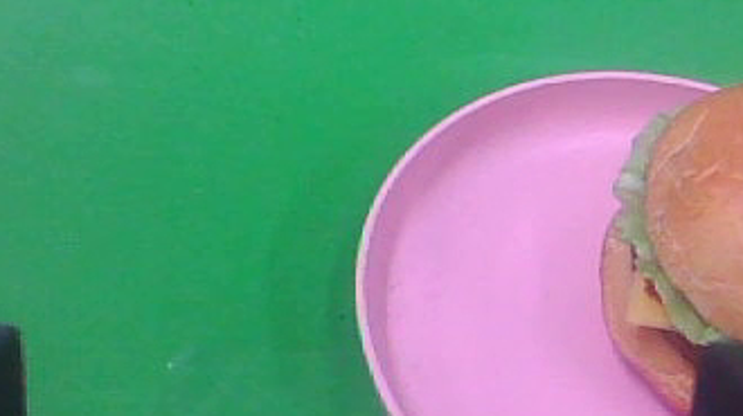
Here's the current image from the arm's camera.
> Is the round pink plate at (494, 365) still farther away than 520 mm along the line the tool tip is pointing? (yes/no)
No
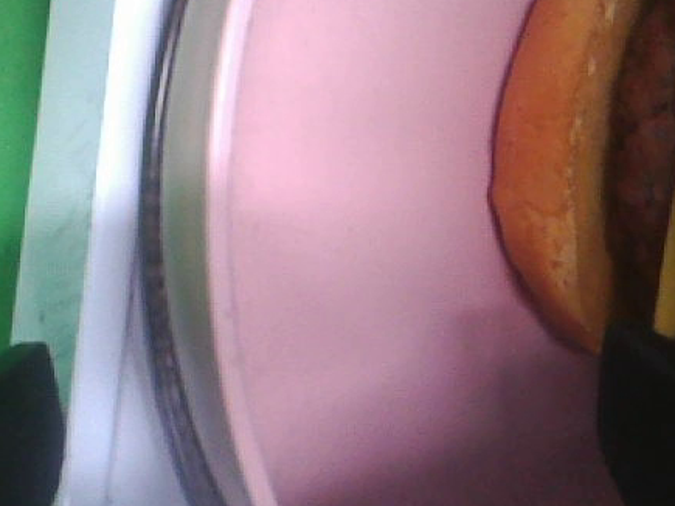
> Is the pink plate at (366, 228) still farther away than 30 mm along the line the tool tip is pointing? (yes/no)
Yes
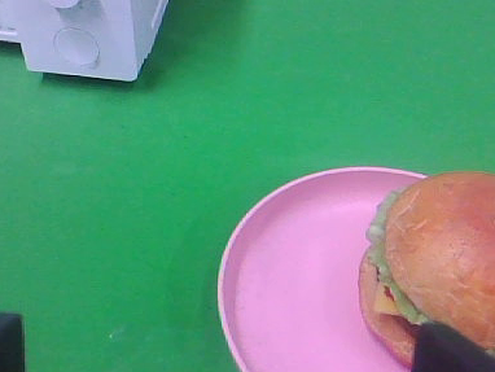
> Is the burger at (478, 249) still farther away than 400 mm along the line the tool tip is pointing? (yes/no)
No
